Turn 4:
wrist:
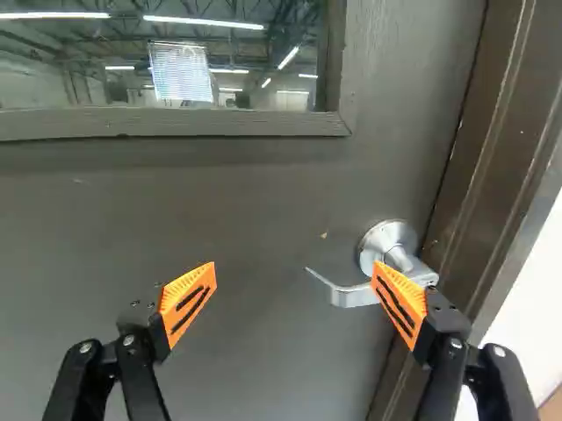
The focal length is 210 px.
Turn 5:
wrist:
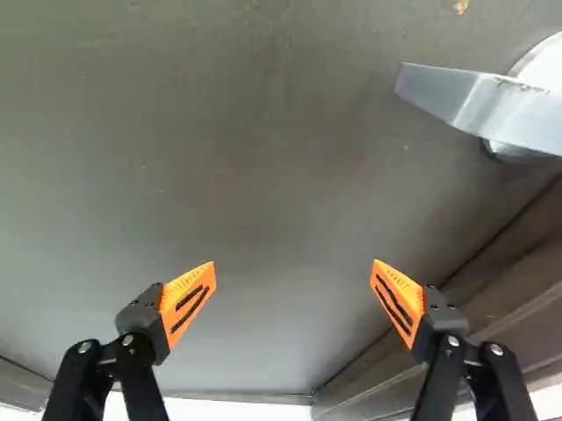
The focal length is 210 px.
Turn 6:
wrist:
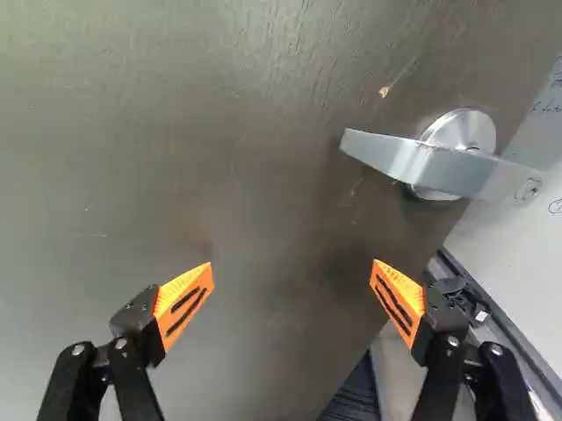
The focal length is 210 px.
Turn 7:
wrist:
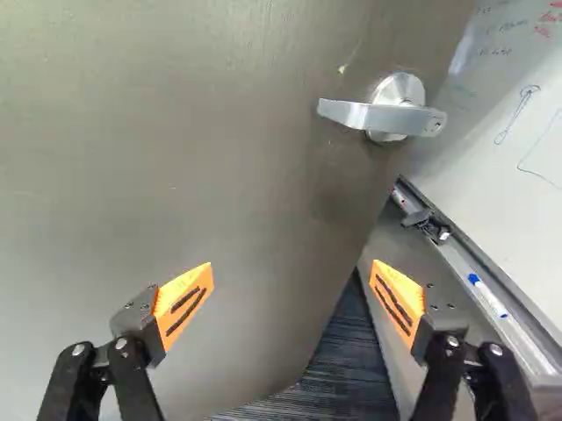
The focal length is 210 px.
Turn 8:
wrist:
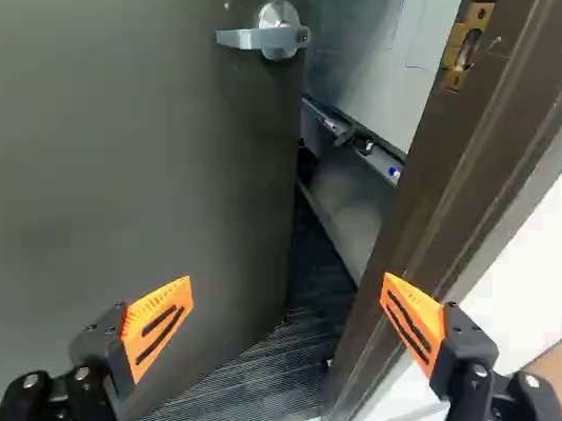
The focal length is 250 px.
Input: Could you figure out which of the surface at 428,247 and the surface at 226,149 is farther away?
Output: The surface at 226,149.
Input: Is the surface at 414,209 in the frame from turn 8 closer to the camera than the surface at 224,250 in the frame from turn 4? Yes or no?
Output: No.
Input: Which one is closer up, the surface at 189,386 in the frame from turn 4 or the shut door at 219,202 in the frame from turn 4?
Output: The shut door at 219,202 in the frame from turn 4.
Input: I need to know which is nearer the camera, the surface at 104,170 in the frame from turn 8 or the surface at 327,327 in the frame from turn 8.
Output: The surface at 104,170 in the frame from turn 8.
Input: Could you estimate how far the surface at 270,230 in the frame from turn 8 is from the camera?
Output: 733 mm.
